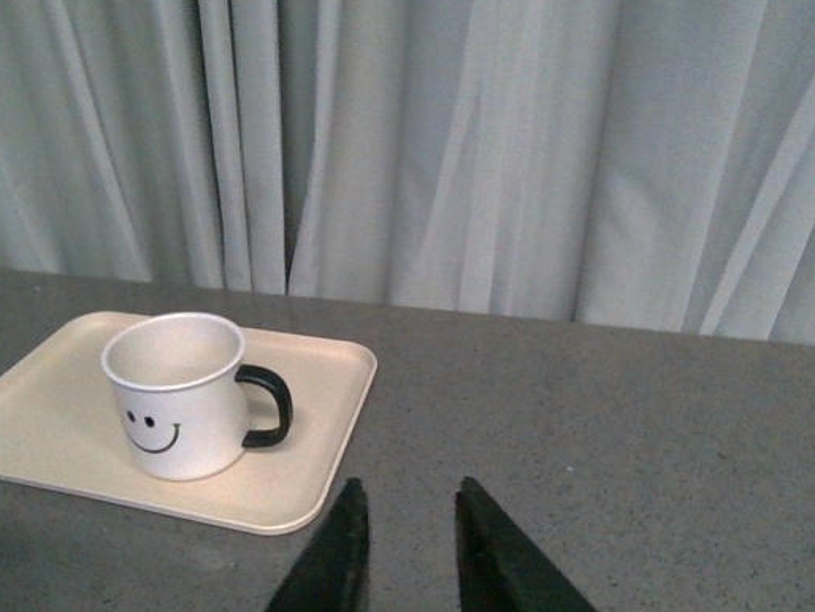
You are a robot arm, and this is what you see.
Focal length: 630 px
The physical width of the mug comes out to 3.7 inches.
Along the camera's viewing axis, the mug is 16.4 inches out.
